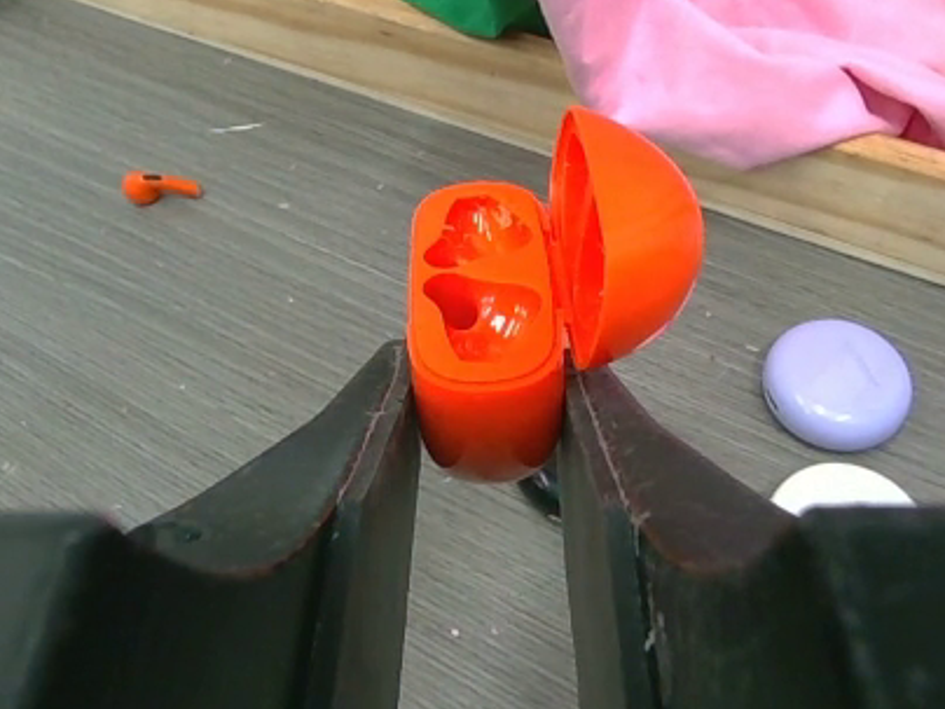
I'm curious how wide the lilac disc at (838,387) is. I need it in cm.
Around 4.8 cm.
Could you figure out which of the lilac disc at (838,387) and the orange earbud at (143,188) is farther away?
The orange earbud.
